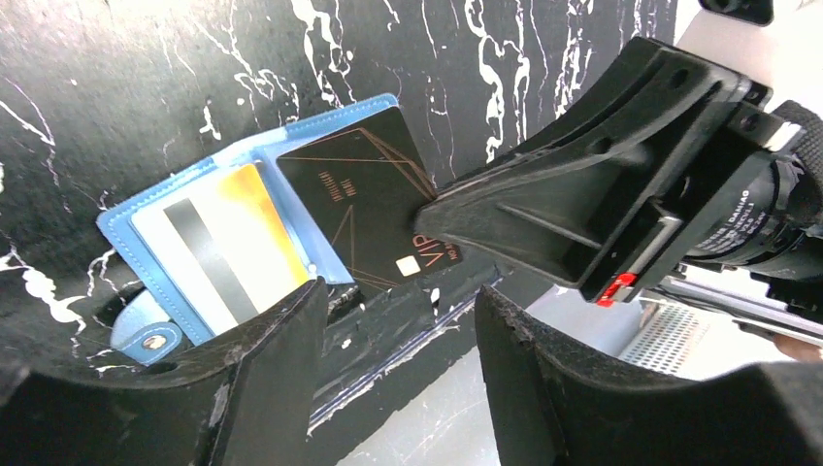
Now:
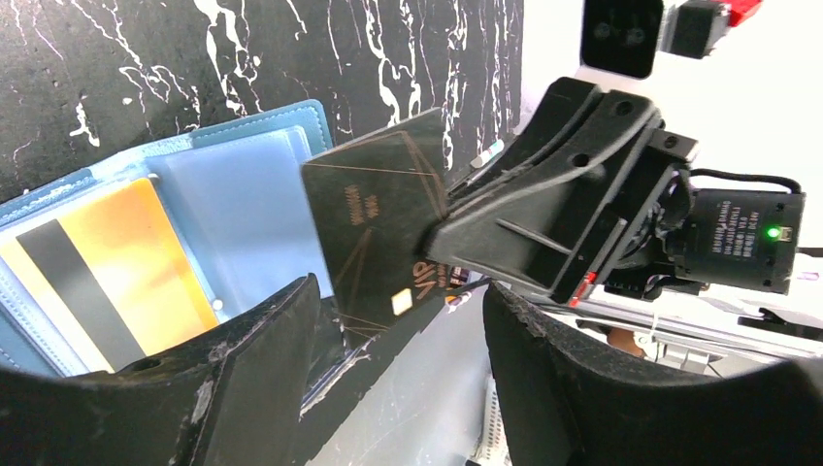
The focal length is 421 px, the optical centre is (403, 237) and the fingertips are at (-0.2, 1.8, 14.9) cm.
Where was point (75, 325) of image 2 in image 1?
[204, 279]
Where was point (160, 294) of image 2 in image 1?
[265, 258]
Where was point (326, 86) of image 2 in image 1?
[419, 71]
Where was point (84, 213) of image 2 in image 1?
[208, 191]
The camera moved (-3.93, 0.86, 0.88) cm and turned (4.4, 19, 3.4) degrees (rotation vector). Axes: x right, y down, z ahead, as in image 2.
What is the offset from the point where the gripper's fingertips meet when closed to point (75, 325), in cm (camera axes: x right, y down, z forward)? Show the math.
Match in image 1: (204, 279)
Lens distortion: small
Corrected for the turn = (204, 279) rotated by (-4.4, -19, -3.4) degrees = (-7, 348)
Disparity in x = -7 - 75 = -82 px
Pixels from centre = -7 - 403 = -410 px
Depth = (focal length * move right - pixels from centre * move ahead) / disparity = (421 * (-3.93) - (-410) * 0.88) / (-82) = (-1654.53 - (-360.8)) / (-82) = -1293.73 / (-82) = 15.8 cm
Right of the camera: about -12.6 cm
Down from the camera: about 3.4 cm
From the fingertips = (right, down, depth) - fingertips = (-12.6, 3.4, 15.8) - (-0.2, 1.8, 14.9) = (-12.4, 1.6, 0.9) cm
Between the fingers? no
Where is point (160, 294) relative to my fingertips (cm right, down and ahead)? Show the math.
Match in image 1: (265, 258)
Lens distortion: small
Corrected for the turn = (265, 258) rotated by (-4.4, -19, -3.4) degrees = (85, 313)
Disparity in x = 85 - 160 = -75 px
Pixels from centre = 85 - 403 = -318 px
Depth = (focal length * move right - pixels from centre * move ahead) / disparity = (421 * (-3.93) - (-318) * 0.88) / (-75) = (-1654.53 - (-279.84)) / (-75) = -1374.69 / (-75) = 18.3 cm
Right of the camera = (x - centre x) * depth / focal length = (160 - 403) * 18.3 / 421 = -10.6 cm
Down from the camera = (y - centre y) * depth / focal length = (294 - 237) * 18.3 / 421 = 2.5 cm
From the fingertips = (right, down, depth) - fingertips = (-10.6, 2.5, 18.3) - (-0.2, 1.8, 14.9) = (-10.4, 0.7, 3.4) cm
Between the fingers? no
